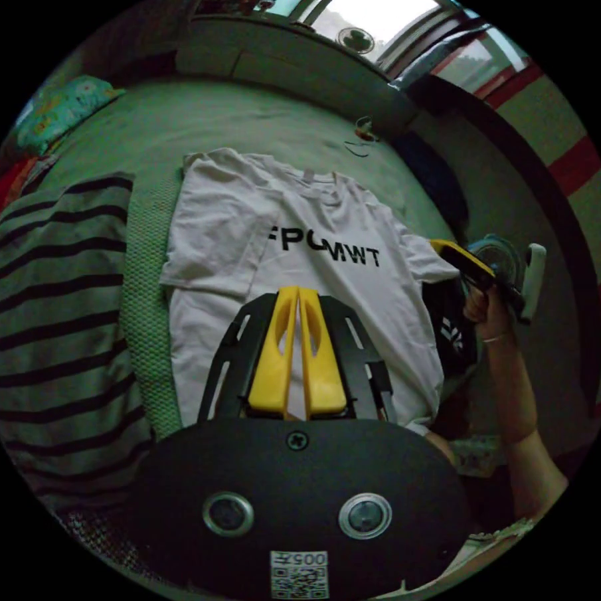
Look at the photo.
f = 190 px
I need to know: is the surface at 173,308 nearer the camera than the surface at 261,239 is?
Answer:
yes
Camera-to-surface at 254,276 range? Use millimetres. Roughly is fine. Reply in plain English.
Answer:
Roughly 343mm from the viewpoint.
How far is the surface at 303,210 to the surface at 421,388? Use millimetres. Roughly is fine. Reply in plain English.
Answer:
Looks like 579mm.
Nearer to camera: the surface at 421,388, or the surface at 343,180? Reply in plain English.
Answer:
Looks like the surface at 421,388.
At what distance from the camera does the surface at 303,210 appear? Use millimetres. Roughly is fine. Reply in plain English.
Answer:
The depth is 438mm.
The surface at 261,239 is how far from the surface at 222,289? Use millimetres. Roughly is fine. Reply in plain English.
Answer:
It's about 132mm.
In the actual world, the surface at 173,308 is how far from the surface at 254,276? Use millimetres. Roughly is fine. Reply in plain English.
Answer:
That's roughly 154mm.
